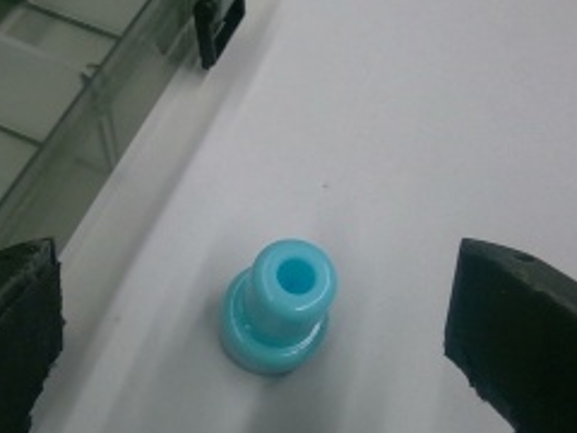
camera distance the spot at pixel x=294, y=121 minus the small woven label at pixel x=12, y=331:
Not in frame
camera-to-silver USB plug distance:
Not in frame
